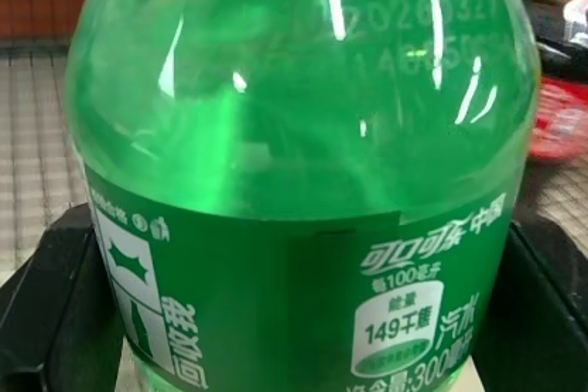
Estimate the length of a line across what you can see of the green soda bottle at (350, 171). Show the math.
Physical size ≈ 4.7 cm
Edges: (86, 171), (520, 171)
Apparent size = 520 - 86 = 434 px
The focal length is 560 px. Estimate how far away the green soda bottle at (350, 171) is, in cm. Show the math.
Depth = focal length * physical size / apparent size = 560 * 4.7 / 434 = 6.1 cm
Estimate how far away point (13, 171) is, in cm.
28.4
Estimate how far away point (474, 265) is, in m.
0.062
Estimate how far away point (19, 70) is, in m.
0.356
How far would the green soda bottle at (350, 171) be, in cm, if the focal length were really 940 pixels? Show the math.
Depth = focal length * physical size / apparent size = 940 * 4.7 / 434 = 10.2 cm
